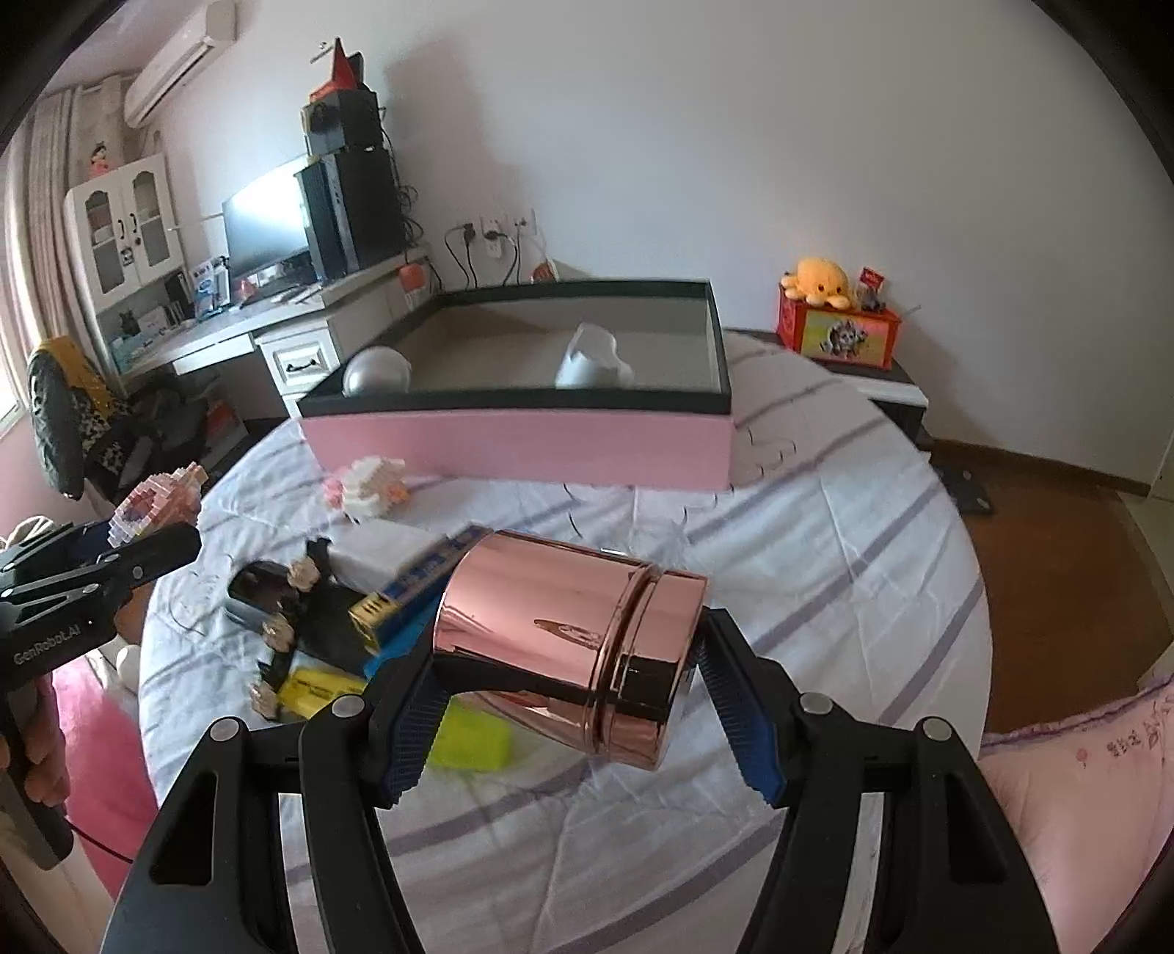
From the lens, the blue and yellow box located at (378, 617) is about 6.1 in away.
